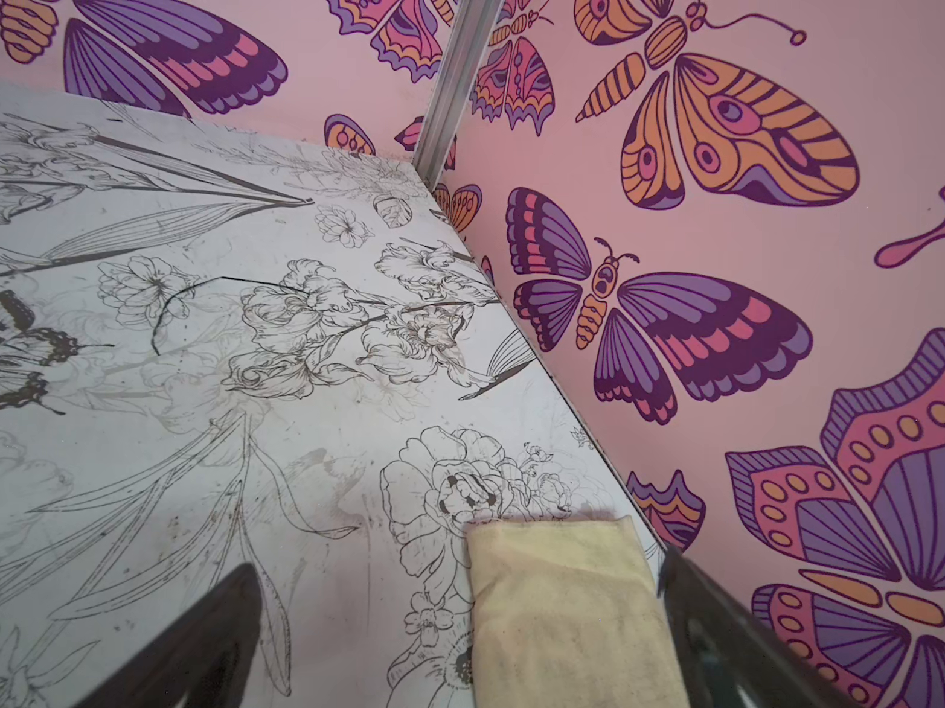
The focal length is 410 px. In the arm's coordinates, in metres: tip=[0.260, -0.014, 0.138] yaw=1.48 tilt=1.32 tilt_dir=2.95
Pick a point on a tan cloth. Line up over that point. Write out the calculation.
Tan cloth: pixel (570, 620)
Spot straight below the gripper: (358, 703)
Offset right in the picture ≈ 0.112 m
Offset up in the picture ≈ 0.041 m
Picture right, in the arm's axes = (cos(yaw), sin(yaw)) = (cos(1.48), sin(1.48)) = (0.091, 0.996)
Picture up, in the arm's axes = (-sin(yaw), cos(yaw)) = (-0.996, 0.091)
Move = offset right × picture right + offset up × picture up = 0.112 × (0.091, 0.996) + 0.041 × (-0.996, 0.091) = (-0.031, 0.115) m
Target = tip + move = (0.260, -0.014) + (-0.031, 0.115) = (0.229, 0.101) m
Distance to move = √((-0.031)² + 0.115²) = 0.119 m
Already lined up (within 0.02 m)? 0.119 ≥ 0.02, so no
